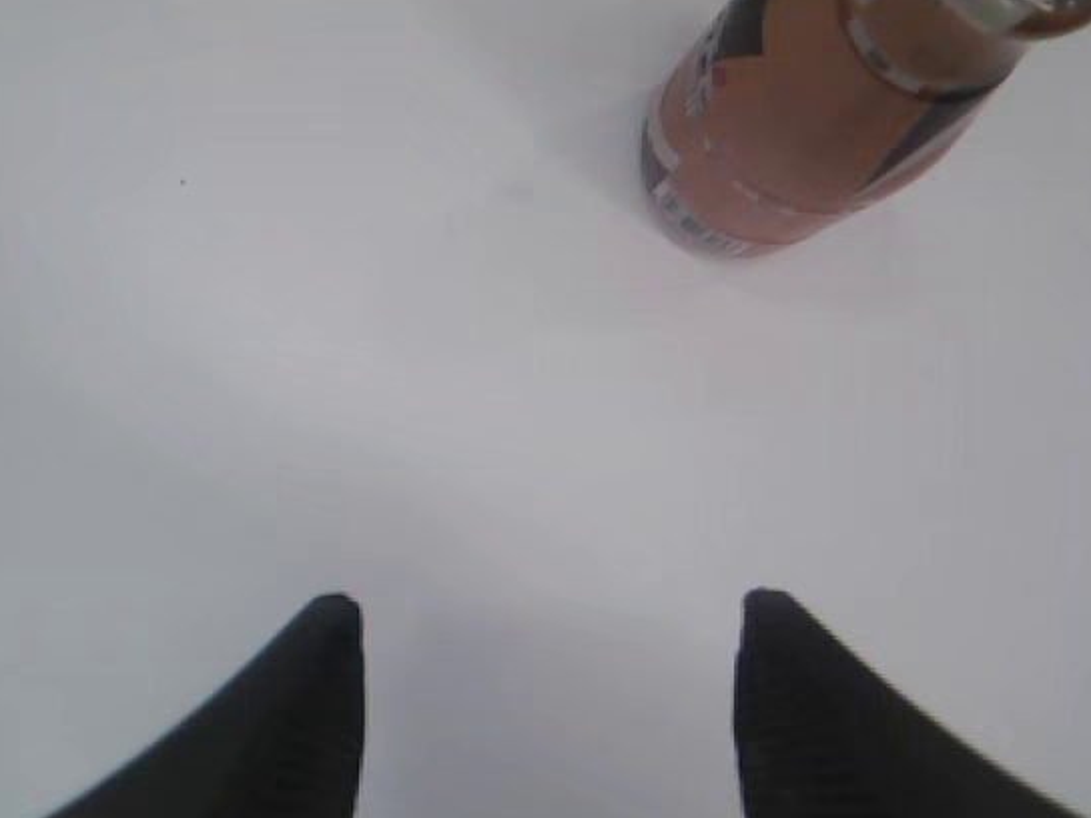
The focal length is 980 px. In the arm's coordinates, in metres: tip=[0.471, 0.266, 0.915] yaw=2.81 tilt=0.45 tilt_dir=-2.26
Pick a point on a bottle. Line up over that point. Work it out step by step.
Bottle: pixel (837, 99)
Going straight down, the gripper lands at: (452, 552)
Error right in the image ≈ 0.061 m
Error up in the image ≈ 0.092 m
Image right, in the arm's axes = (cos(yaw), sin(yaw)) = (cos(2.81), sin(2.81)) = (-0.946, 0.326)
Image up, in the arm's axes = (-sin(yaw), cos(yaw)) = (-0.326, -0.946)
Move = error right · image right + error up · image up = 0.061 · (-0.946, 0.326) + 0.092 · (-0.326, -0.946) = (-0.088, -0.067) m
Goal = tip + move = (0.471, 0.266) + (-0.088, -0.067) = (0.383, 0.199) m
Distance to move = √((-0.088)² + (-0.067)²) = 0.111 m
Lined up to begin with (within 0.02 m)? 0.111 ≥ 0.02, so no
